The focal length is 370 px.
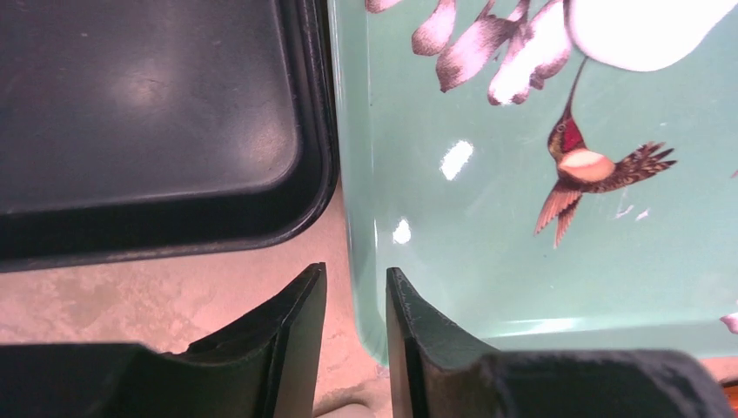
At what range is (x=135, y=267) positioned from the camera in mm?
182

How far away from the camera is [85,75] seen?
5.23 inches

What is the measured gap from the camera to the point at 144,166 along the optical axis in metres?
0.15

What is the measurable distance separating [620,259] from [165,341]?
9.82 inches

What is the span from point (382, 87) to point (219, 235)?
0.09 metres

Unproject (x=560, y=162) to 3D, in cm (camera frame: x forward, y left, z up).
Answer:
(15.6, -7.7, 2.1)

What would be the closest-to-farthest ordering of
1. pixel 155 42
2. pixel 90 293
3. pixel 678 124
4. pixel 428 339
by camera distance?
pixel 428 339, pixel 155 42, pixel 678 124, pixel 90 293

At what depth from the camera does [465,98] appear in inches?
5.52

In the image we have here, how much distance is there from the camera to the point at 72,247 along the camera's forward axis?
0.15 metres

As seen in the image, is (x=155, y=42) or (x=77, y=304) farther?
(x=77, y=304)

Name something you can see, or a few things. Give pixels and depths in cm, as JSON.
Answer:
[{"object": "green tray", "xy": [487, 279], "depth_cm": 18.9}, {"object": "black tray", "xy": [148, 104], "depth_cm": 13.9}]

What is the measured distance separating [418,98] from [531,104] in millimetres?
44

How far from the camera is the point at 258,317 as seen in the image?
0.09m

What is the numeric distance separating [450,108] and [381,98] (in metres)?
0.03

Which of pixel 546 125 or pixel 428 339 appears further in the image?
pixel 546 125

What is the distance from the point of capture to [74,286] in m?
0.19

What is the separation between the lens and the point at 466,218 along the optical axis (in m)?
0.17

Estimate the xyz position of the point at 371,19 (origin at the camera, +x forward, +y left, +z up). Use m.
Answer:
(0.125, 0.001, 0.065)
